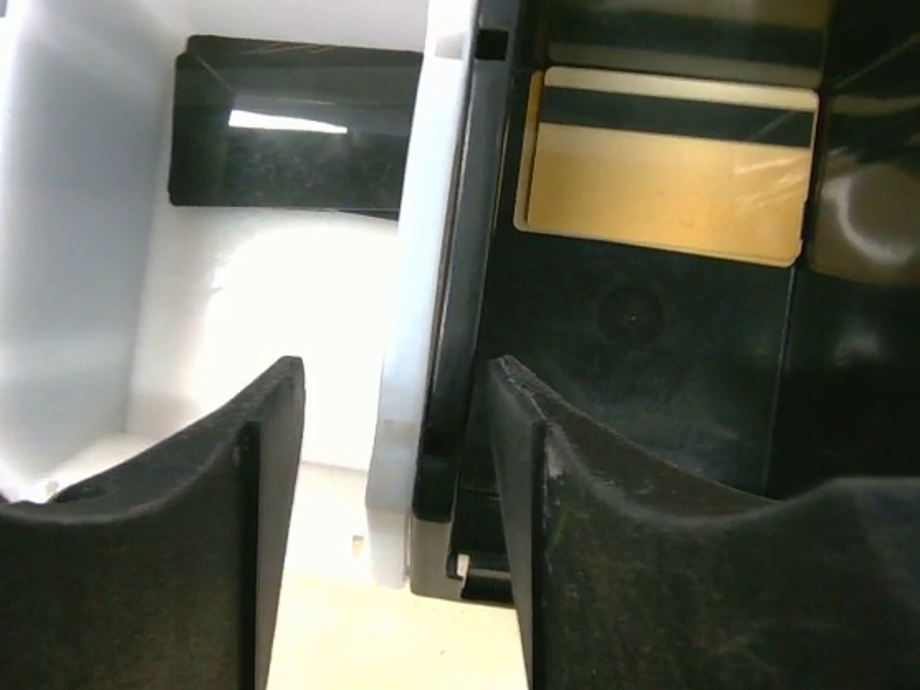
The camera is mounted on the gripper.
If a marble started at the gold card near (x=667, y=176) and rolled straight toward the right edge of the photo, would it cross the photo's centre line?
A: no
B: yes
Answer: A
If the gripper needs to reach the gold card near (x=667, y=176), does it go right or left from the camera's viewpoint?
A: right
B: left
Answer: A
Would cropping away the left half of this picture keep the glossy black card near (x=295, y=126) in view?
A: yes
B: no
Answer: B
